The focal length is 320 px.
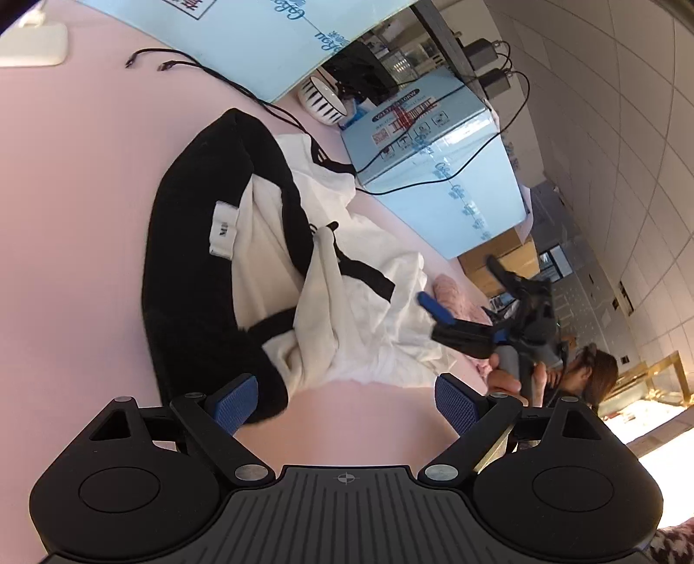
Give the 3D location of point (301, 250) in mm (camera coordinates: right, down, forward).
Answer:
(-41, -45, 287)

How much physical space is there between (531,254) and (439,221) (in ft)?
1.900

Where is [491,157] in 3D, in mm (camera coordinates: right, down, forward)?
(285, -284, 554)

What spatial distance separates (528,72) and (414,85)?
176.44 inches

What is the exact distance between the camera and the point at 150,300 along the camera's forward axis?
0.160m

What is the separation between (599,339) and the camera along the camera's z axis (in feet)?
15.852

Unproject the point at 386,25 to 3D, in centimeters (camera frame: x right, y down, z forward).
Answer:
(48.2, -341.4, 293.4)

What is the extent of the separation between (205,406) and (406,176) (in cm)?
56.2

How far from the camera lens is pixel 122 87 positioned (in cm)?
19.2

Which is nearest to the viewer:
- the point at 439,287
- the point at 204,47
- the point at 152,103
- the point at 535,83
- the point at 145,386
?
the point at 145,386

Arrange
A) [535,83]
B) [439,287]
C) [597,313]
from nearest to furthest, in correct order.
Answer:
[439,287] < [535,83] < [597,313]

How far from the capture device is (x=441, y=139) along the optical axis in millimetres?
495

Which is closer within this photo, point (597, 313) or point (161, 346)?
point (161, 346)

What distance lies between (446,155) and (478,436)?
0.567 m

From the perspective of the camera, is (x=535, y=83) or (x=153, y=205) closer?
(x=153, y=205)

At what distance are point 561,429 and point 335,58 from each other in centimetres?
188.1

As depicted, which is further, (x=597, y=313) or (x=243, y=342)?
(x=597, y=313)

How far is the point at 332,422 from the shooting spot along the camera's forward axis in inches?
9.60

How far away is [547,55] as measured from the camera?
2.371 meters

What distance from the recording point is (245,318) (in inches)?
8.48

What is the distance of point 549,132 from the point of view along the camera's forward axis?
12.923 ft

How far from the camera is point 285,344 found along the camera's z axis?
22.8cm

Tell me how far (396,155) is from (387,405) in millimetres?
428
